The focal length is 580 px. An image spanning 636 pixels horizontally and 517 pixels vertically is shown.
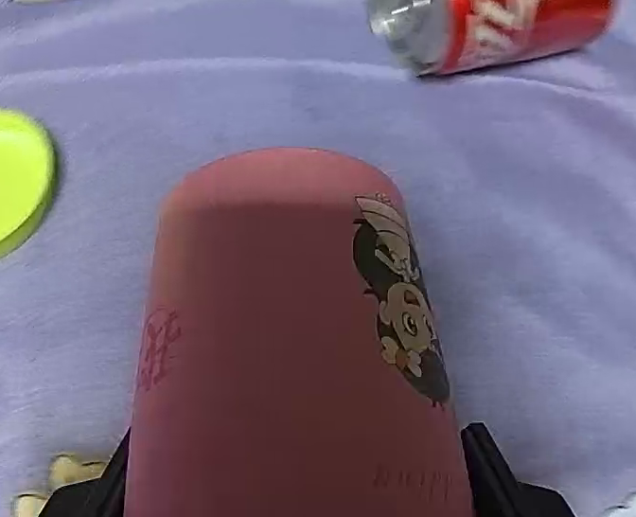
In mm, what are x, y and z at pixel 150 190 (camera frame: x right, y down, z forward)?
(-53, -22, 179)

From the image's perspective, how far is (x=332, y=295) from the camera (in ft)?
0.299

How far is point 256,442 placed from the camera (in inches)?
3.04

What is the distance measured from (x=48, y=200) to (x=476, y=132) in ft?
0.508

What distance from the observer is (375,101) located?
21.1 cm

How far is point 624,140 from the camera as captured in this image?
0.740 feet

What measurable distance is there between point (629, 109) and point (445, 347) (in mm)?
154

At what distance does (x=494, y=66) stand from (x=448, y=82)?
0.027 m

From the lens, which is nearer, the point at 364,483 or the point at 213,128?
the point at 364,483

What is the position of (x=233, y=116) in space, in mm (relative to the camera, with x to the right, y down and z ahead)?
(-29, -49, 197)

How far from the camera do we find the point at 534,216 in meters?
0.201

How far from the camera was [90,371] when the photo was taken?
152mm

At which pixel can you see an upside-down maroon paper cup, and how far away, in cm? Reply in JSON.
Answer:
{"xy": [293, 425], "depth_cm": 7.9}

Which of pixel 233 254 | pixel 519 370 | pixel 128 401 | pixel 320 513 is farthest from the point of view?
pixel 519 370

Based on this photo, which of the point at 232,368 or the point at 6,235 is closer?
the point at 232,368

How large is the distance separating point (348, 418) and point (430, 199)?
0.421ft

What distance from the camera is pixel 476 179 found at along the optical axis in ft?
0.668

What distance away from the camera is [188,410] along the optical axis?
82 mm
